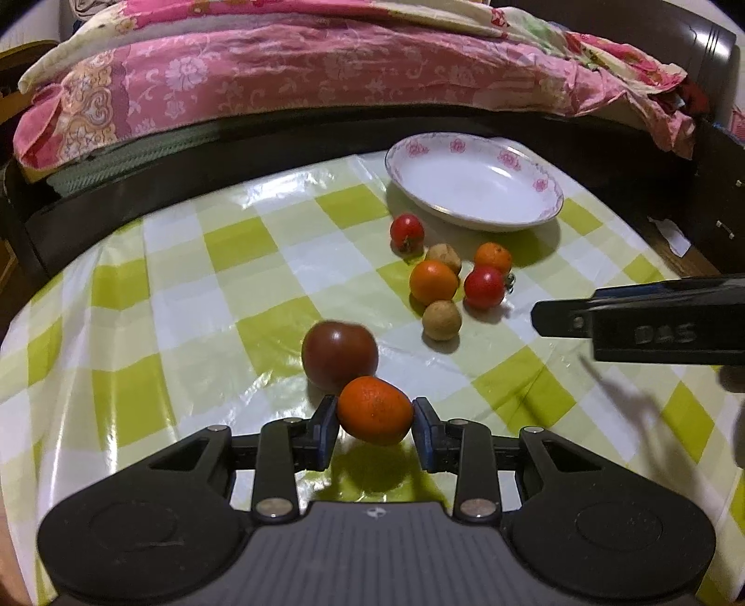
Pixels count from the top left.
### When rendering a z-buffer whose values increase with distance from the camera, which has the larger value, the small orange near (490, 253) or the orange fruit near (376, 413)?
The small orange

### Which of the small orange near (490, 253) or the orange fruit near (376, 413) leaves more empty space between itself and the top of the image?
The orange fruit

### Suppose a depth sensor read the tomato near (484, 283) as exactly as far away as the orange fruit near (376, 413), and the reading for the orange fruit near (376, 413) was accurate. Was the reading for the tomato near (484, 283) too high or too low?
Too low

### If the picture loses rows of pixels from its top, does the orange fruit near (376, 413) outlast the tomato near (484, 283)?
Yes

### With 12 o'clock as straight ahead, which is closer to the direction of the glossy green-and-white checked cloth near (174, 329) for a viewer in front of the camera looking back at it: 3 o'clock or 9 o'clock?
3 o'clock

